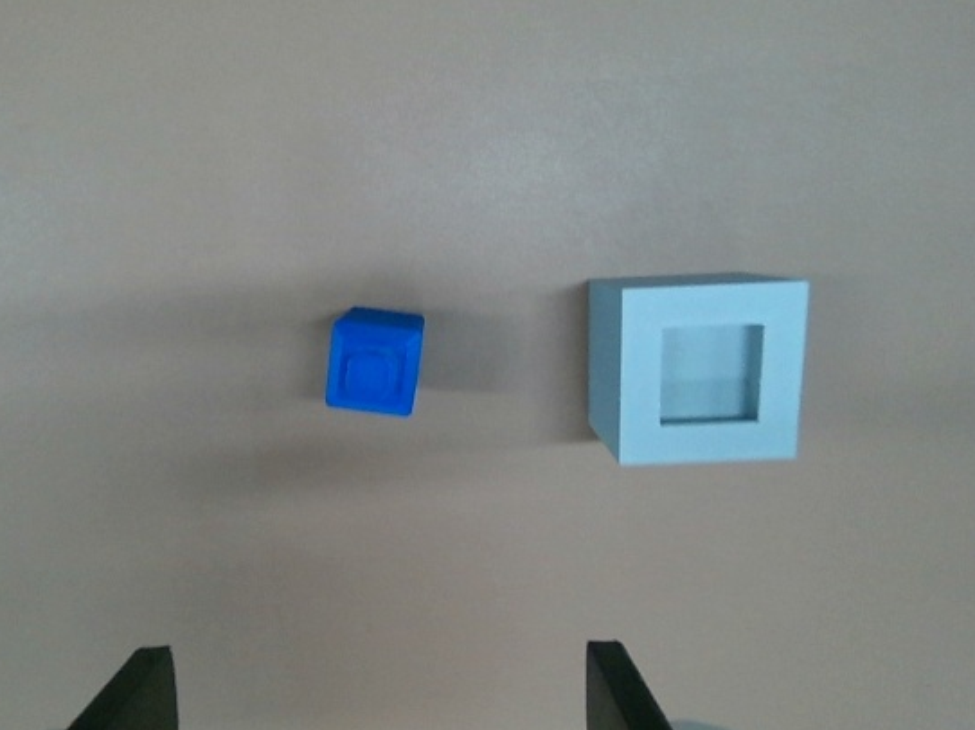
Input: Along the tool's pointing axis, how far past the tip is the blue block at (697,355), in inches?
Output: 8.2 inches
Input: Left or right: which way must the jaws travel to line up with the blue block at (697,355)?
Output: right
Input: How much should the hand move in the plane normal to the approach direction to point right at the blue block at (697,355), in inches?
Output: right 5.7 inches, up 2.0 inches
